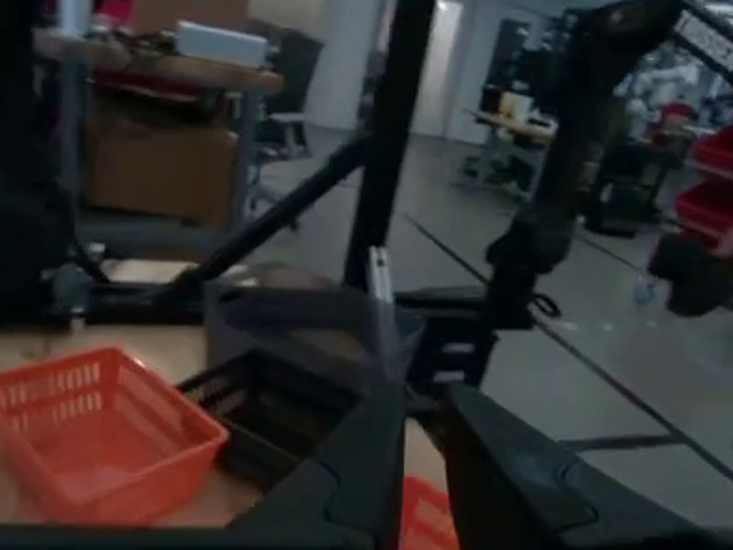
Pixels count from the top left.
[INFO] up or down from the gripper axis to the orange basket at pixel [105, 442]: down
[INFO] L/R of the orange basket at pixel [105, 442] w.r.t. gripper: left
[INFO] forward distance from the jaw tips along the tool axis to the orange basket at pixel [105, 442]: 31.9 centimetres
